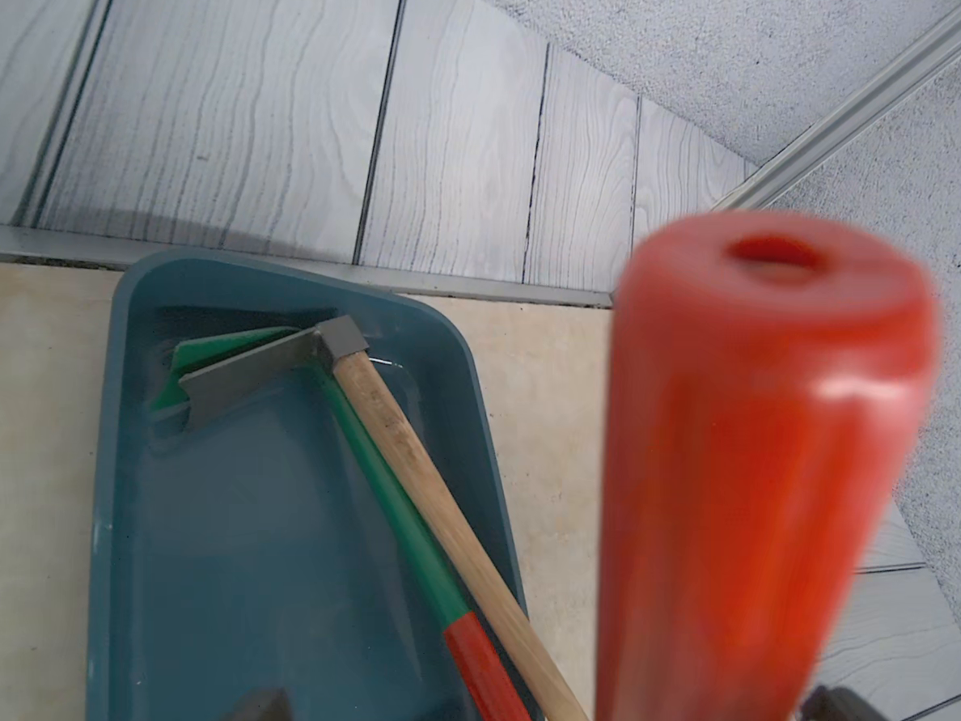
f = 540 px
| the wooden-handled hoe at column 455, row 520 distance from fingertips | 28 cm. |
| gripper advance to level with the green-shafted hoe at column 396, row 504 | 24 cm. |
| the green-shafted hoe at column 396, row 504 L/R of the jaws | Left. |
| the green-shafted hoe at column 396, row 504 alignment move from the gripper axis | 9 cm to the left, then 14 cm down. |
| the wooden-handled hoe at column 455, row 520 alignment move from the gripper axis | 5 cm to the left, then 15 cm down. |
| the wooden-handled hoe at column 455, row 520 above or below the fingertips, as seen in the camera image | Above. |
